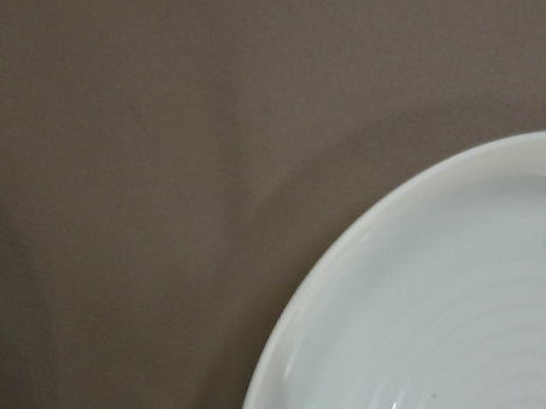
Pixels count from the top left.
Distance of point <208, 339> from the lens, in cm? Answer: 14.6 centimeters.
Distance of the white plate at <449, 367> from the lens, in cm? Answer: 15.7 centimeters.
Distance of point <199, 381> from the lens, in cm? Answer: 14.5 centimeters.
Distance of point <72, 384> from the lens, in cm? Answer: 13.7 centimeters.
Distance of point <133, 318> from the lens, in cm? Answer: 14.1 centimeters.
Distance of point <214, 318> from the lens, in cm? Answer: 14.7 centimeters.
